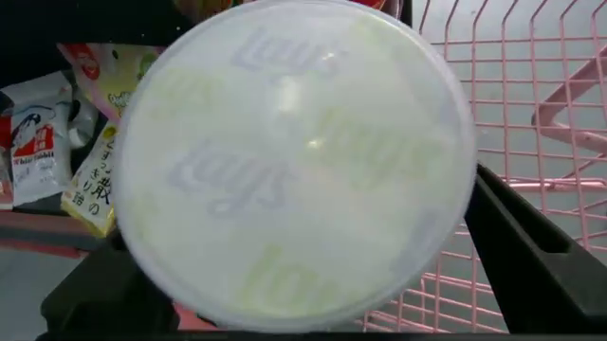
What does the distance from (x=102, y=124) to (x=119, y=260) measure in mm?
557

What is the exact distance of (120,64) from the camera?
28.3 cm

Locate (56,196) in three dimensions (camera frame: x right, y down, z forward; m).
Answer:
(-0.399, 0.043, 0.502)

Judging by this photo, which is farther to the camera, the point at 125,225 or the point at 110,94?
the point at 110,94

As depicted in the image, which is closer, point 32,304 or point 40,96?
point 40,96

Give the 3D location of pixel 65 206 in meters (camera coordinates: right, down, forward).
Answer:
(-0.356, 0.054, 0.466)

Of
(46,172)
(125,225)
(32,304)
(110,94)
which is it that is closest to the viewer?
(125,225)

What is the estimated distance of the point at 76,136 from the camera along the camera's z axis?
19.88 inches

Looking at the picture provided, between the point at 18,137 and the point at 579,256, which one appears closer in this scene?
the point at 579,256

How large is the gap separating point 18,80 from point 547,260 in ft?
2.993

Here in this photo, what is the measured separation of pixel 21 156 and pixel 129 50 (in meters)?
0.409

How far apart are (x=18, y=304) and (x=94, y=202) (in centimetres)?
98.6

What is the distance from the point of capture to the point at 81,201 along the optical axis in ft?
1.488

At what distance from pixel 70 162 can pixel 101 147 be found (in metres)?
0.083

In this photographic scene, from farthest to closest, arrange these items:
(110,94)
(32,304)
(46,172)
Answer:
(32,304), (46,172), (110,94)

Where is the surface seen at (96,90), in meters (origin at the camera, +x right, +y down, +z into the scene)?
(-0.213, -0.082, 0.320)

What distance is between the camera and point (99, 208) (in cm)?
43.7

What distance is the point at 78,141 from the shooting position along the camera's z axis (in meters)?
0.507

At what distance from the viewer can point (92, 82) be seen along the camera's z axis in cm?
31.7

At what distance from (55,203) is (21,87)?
0.224m

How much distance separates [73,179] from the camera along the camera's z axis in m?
0.473

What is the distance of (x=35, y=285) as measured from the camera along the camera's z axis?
1054 millimetres

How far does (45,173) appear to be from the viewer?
0.497 metres
